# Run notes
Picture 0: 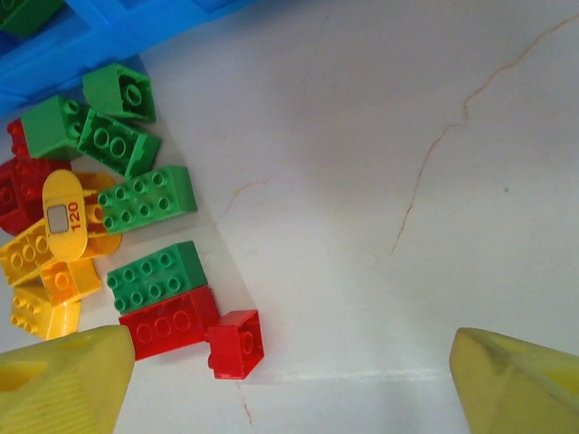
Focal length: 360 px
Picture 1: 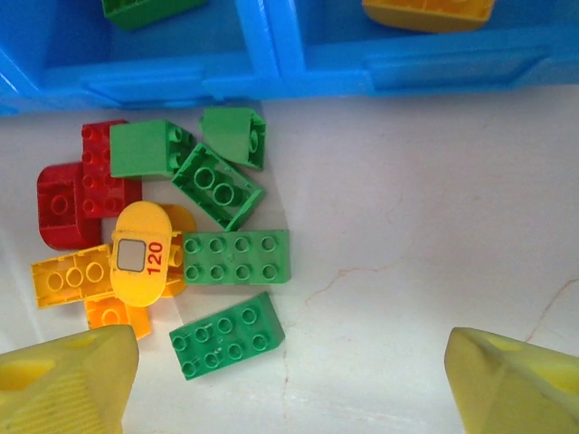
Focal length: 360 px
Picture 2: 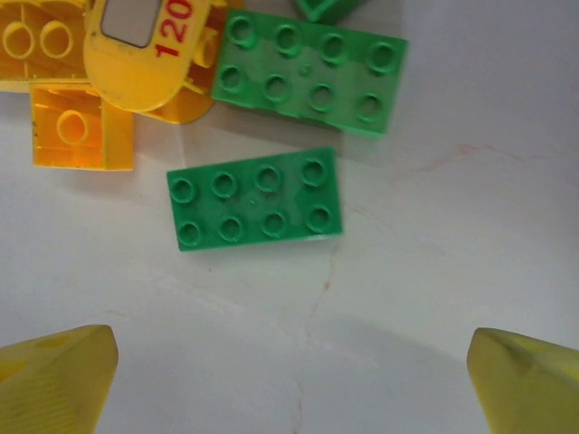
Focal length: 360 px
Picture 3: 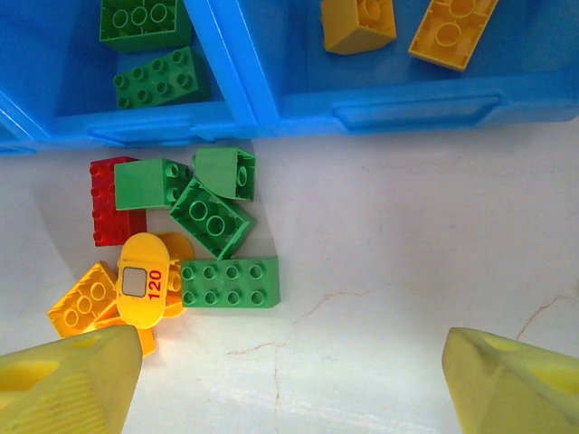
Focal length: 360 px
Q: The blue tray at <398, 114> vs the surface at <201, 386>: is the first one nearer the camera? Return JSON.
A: {"result": true}
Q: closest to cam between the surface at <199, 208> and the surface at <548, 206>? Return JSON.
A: {"result": "surface at <548, 206>"}
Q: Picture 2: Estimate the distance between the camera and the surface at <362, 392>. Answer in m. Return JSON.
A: {"result_m": 0.153}
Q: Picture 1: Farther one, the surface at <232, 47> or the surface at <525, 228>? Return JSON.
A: {"result": "surface at <232, 47>"}
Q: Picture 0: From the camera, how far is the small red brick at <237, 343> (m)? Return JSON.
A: {"result_m": 0.200}
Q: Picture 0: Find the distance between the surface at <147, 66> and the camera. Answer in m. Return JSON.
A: {"result_m": 0.249}
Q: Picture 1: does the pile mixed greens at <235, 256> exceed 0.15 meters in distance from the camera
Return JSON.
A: {"result": true}
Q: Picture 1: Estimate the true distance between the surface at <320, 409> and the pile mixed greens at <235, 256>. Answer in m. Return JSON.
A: {"result_m": 0.107}
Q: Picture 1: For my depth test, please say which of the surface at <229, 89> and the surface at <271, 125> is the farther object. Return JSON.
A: {"result": "surface at <271, 125>"}
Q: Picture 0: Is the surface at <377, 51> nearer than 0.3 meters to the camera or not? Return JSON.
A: {"result": true}
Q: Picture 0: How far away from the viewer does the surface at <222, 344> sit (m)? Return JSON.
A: {"result_m": 0.203}
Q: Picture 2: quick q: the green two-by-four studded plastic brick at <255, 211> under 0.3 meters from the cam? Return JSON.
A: {"result": true}
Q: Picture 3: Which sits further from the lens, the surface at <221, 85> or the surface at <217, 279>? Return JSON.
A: {"result": "surface at <217, 279>"}
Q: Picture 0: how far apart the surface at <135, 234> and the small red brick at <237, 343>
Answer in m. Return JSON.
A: {"result_m": 0.117}
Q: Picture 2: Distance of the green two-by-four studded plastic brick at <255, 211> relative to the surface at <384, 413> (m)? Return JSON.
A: {"result_m": 0.105}
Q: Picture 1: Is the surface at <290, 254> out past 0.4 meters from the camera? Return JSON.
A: {"result": false}
